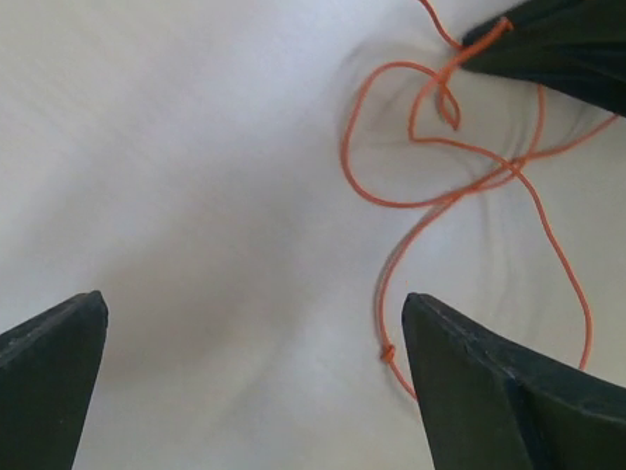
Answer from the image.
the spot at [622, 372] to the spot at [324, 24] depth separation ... 3.8 centimeters.
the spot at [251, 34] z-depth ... 21.3 centimeters.
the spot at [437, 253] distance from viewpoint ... 23.4 centimeters.
